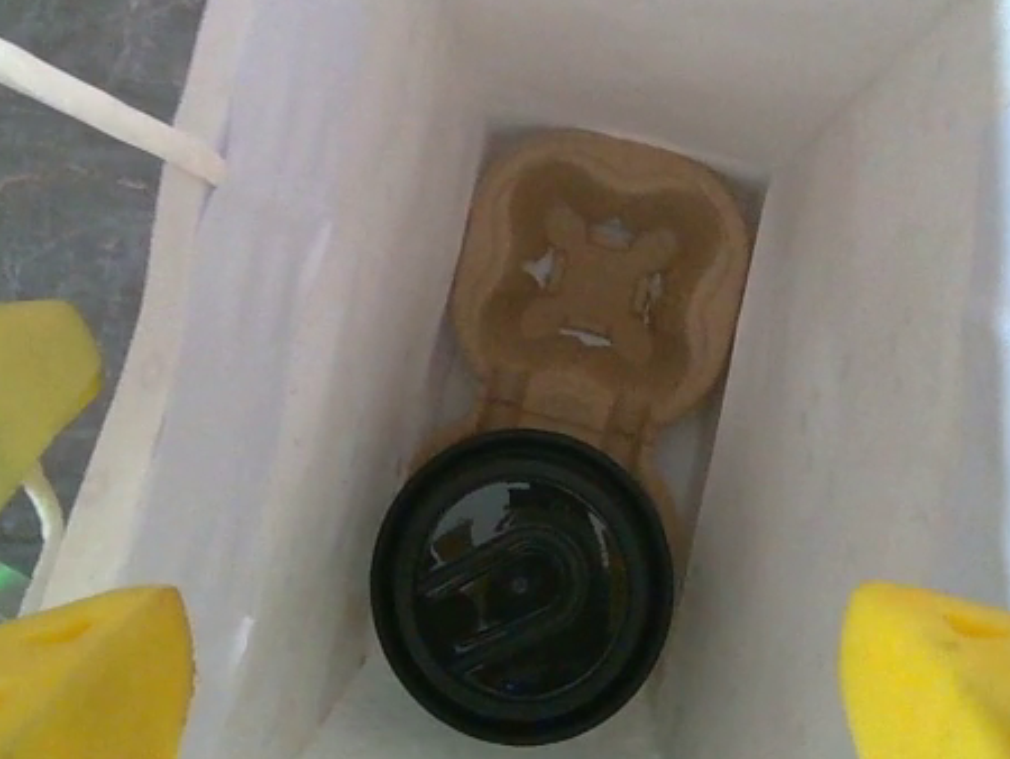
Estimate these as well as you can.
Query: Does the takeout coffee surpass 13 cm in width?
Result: Nope.
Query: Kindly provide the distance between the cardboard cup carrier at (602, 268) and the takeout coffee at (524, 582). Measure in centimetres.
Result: Approximately 14.7 cm.
